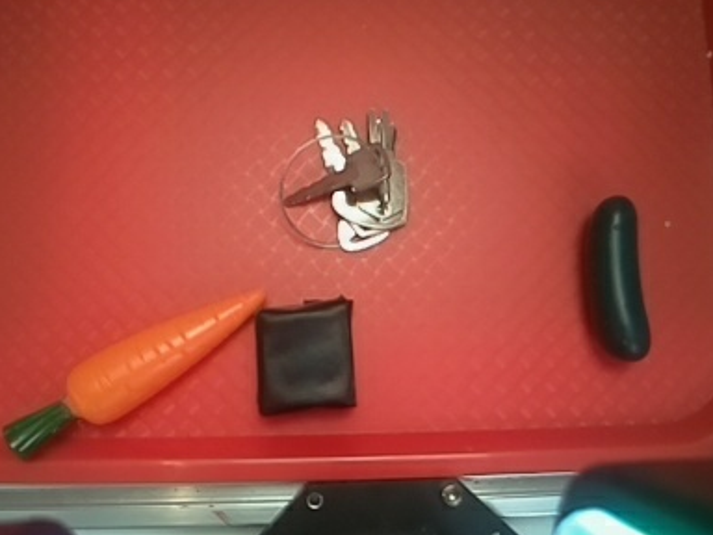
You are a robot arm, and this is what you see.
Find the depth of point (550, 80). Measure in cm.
30.5
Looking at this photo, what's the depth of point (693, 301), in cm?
29.0
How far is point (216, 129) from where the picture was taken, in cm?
29.2
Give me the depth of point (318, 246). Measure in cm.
28.5
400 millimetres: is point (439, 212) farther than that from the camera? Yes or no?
No.
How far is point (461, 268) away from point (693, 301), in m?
0.113
